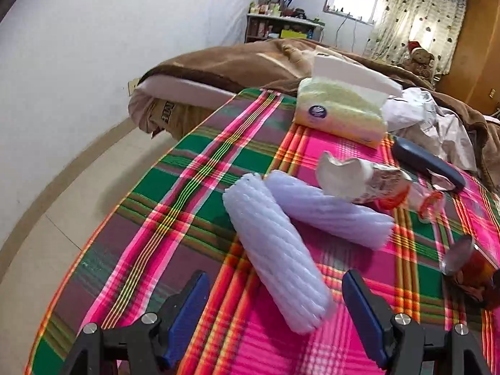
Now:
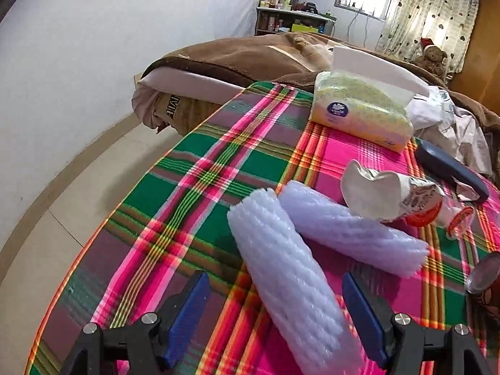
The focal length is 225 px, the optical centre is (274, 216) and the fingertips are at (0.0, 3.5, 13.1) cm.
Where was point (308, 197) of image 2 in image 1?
[288, 181]
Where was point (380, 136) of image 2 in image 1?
[357, 134]
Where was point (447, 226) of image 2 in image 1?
[418, 210]
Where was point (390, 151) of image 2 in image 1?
[368, 148]
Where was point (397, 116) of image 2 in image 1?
[372, 116]
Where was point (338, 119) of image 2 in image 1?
[318, 120]
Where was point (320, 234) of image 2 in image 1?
[298, 211]
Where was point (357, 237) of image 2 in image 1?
[330, 213]
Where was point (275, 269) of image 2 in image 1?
[261, 234]
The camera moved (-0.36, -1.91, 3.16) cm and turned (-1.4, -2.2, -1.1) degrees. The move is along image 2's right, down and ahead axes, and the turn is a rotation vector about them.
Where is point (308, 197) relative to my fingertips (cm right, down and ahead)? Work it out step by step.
In image 1: (288, 181)
Lens distortion: small
Corrected for the turn = (288, 181) rotated by (1.4, 2.2, 1.1) degrees = (298, 176)
Disparity in y = 176 - 197 = -21 px
Pixels from centre = 176 - 216 = -40 px
Depth = (focal length * move down - pixels from centre * move ahead) / disparity = (225 * (-1.91) - (-40) * 3.16) / (-21) = (-429.75 - (-126.4)) / (-21) = -303.35 / (-21) = 14.4 cm
Right of the camera = (x - centre x) * depth / focal length = (308 - 274) * 14.4 / 225 = 2.2 cm
Down from the camera = (y - centre y) * depth / focal length = (197 - 216) * 14.4 / 225 = -1.2 cm
Offset = (right, down, depth) - fingertips = (2.2, -1.2, 14.4) - (0.0, 3.5, 13.1) = (2.2, -4.7, 1.3) cm
Between the fingers? no
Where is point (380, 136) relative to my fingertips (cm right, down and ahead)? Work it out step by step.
In image 1: (357, 134)
Lens distortion: too large to triangulate
Estimated depth: about 24.7 cm
Right of the camera: about 13.3 cm
Down from the camera: about -10.0 cm
Offset = (right, down, depth) - fingertips = (13.3, -10.0, 24.7) - (0.0, 3.5, 13.1) = (13.3, -13.5, 11.6) cm
Between the fingers? no
